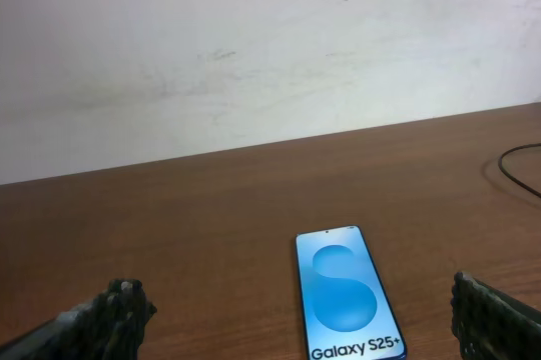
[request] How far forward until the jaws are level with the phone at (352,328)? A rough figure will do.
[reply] 12 centimetres.
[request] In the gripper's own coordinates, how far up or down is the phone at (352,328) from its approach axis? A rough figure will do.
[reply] Down 16 centimetres.
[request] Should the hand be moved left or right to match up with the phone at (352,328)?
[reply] Right.
